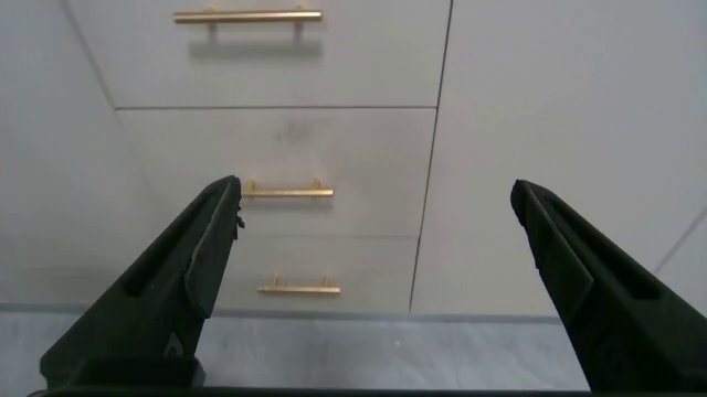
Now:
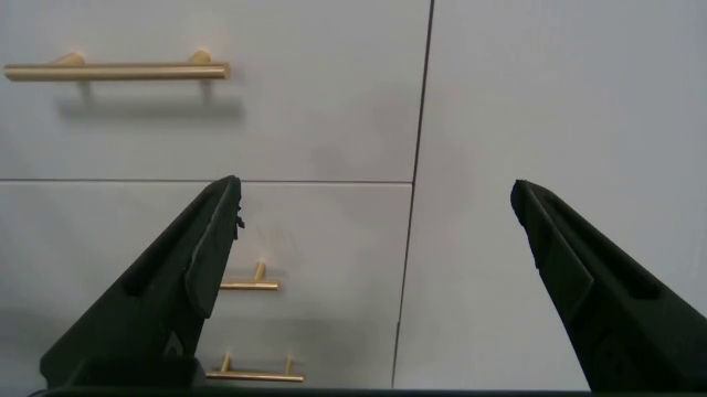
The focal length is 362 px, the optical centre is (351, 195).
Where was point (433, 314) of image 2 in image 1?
[446, 231]
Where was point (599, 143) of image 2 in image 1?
[569, 75]
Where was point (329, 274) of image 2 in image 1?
[367, 190]
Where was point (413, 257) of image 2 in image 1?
[432, 175]
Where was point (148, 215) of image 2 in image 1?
[237, 137]
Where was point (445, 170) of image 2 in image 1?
[459, 98]
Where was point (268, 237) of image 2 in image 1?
[325, 156]
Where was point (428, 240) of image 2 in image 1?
[444, 160]
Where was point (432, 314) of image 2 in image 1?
[445, 231]
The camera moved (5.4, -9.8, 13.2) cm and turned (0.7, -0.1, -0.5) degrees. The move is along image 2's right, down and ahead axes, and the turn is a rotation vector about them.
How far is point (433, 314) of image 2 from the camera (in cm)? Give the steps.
Match in image 1: (446, 231)
Lens distortion: small
With the camera's turn undone = (446, 231) rotated by (-0.7, 0.1, 0.5) degrees = (446, 236)
Parallax in y = 236 − 314 = -78 px
Pixels from centre = 236 − 195 = 41 px
Depth = (focal length × move down − pixels from centre × move ahead) ÷ parallax = (362 × (-9.8) − 41 × 13.2) ÷ (-78) = (-3547.6 − 541.2) ÷ (-78) = -4088.8 ÷ (-78) = 52.4 cm
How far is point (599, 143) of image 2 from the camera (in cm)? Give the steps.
Match in image 1: (569, 75)
Lens distortion: small
With the camera's turn undone = (569, 75) rotated by (-0.7, 0.1, 0.5) degrees = (570, 82)
Parallax in y = 82 − 143 = -61 px
Pixels from centre = 82 − 195 = -113 px
Depth = (focal length × move down − pixels from centre × move ahead) ÷ parallax = (362 × (-9.8) − (-113) × 13.2) ÷ (-61) = (-3547.6 − (-1491.6)) ÷ (-61) = -2056 ÷ (-61) = 33.7 cm
